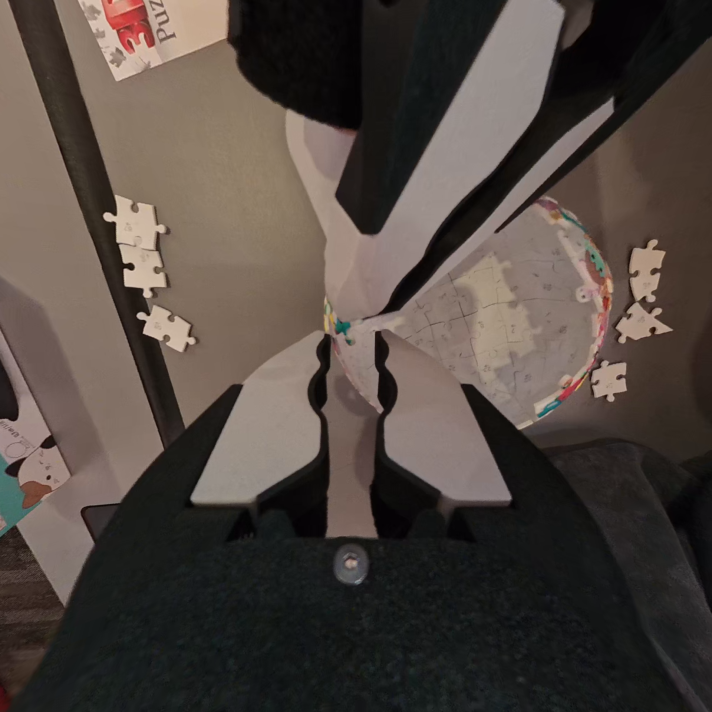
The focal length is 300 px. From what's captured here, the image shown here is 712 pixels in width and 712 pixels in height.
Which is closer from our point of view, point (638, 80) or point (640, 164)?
point (638, 80)

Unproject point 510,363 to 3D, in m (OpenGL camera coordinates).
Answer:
(0.070, -0.004, -0.135)

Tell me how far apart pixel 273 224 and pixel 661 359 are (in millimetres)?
331

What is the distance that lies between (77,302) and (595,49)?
0.299 meters

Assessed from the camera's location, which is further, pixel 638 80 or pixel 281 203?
pixel 281 203

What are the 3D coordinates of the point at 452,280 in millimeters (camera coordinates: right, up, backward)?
(44, 34, -135)

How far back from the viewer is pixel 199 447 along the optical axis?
0.241ft

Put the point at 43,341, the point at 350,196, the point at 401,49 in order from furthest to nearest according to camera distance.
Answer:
1. the point at 43,341
2. the point at 350,196
3. the point at 401,49

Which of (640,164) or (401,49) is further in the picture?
(640,164)

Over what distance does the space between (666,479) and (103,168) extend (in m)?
0.503

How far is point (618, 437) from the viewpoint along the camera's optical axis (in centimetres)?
27.5

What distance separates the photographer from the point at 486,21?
0.124ft

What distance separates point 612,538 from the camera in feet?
0.674

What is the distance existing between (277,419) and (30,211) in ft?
0.832

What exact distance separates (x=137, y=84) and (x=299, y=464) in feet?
0.809

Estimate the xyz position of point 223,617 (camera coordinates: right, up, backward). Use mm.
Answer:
(-19, -38, -43)

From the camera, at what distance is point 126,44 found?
172 mm

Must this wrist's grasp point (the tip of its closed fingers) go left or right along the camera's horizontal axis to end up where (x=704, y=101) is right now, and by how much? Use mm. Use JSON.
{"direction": "right", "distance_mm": 225}

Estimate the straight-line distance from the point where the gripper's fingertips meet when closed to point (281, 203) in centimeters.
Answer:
12.2

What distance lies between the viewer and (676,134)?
0.198 metres

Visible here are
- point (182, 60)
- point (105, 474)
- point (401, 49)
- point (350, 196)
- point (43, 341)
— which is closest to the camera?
point (401, 49)

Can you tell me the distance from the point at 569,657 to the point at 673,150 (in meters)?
0.303

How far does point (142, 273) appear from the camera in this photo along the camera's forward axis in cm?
21.1

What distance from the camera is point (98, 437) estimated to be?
25.6 cm

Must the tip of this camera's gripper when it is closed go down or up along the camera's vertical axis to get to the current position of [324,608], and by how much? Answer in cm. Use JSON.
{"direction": "down", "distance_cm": 4.7}

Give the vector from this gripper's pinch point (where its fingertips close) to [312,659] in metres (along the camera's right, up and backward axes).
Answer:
(-0.005, -0.050, 0.104)

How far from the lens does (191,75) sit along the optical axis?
17.8 cm
